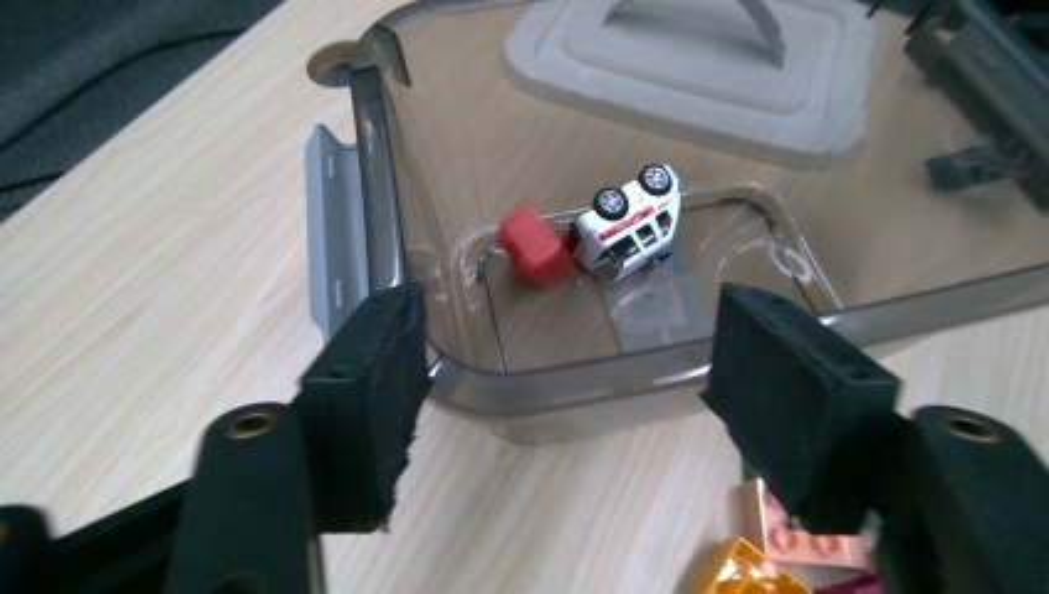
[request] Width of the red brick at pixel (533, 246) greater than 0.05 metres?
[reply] no
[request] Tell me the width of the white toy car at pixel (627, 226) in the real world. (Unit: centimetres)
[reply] Around 4.0 centimetres across.
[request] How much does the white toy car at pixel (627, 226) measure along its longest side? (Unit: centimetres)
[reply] 5.9 centimetres end to end.
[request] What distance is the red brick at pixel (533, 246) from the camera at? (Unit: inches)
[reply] Approximately 10.8 inches.
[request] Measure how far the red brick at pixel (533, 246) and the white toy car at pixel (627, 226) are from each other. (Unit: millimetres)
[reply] Best guess: 48 millimetres.
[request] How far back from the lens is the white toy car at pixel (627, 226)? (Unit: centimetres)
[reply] 26.0 centimetres.
